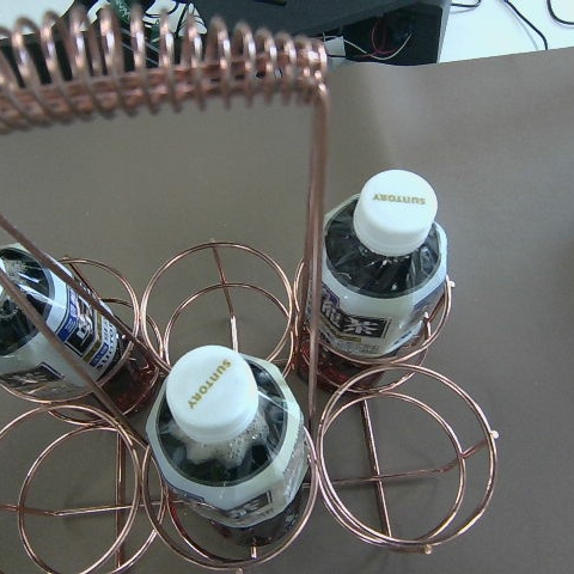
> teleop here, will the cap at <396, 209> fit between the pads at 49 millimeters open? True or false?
true
